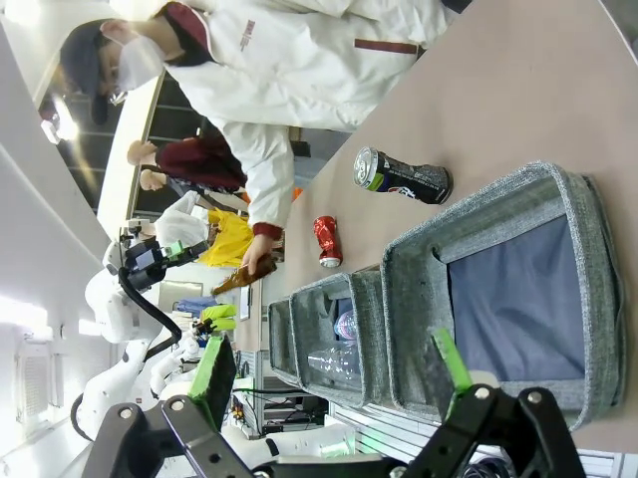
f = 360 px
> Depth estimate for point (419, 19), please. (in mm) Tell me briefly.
In camera coordinates, point (419, 19) has a depth of 626 millimetres.
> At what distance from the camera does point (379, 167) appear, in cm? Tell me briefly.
Along the camera's viewing axis, point (379, 167) is 44.7 centimetres out.
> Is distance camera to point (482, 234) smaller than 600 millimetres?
yes
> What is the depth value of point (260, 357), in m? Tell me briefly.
Point (260, 357) appears at a camera distance of 2.325 metres.
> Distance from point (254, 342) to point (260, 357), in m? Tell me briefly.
The actual distance between point (260, 357) and point (254, 342) is close to 0.140 metres.
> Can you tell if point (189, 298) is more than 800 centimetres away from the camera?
no
